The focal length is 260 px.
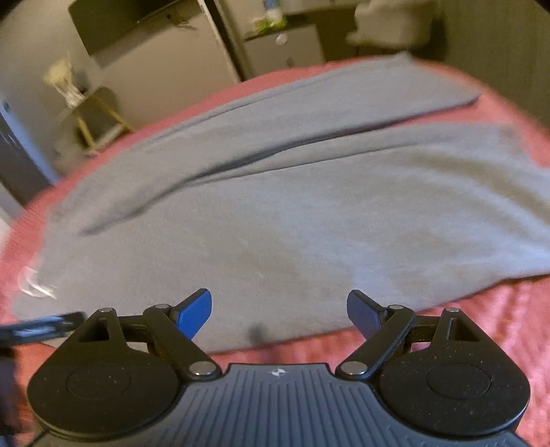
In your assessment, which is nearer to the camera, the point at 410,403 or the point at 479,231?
the point at 410,403

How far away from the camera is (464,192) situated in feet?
0.746

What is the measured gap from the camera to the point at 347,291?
21.4 centimetres

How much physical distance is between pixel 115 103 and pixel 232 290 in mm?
2172

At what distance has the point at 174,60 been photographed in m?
1.419

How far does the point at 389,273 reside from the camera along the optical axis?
21.0 cm

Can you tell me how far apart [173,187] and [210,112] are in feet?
0.666

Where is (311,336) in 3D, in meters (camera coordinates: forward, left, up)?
(0.208, -0.028, -0.085)

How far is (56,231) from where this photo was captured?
44.5 centimetres

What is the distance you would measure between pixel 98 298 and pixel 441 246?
43.4 centimetres

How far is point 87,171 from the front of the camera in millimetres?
560

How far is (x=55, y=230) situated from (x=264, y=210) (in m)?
0.539

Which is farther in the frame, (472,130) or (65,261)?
(65,261)

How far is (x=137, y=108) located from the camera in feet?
5.458

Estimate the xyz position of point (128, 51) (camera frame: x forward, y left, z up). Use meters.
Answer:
(1.279, 1.095, 1.353)

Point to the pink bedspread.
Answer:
(498,309)

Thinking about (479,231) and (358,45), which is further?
(358,45)

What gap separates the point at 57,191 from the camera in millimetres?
590

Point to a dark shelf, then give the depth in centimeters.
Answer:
[296,22], 105.7 centimeters
